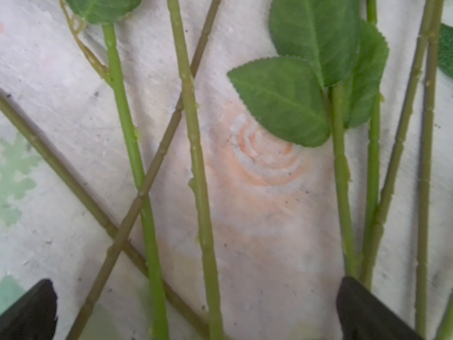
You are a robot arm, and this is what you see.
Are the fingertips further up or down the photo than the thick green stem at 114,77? down
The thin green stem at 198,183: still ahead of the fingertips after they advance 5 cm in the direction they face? no
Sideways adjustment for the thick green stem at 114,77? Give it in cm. 3.5 cm left
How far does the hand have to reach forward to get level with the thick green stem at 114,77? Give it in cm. 5.2 cm
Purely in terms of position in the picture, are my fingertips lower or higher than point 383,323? higher
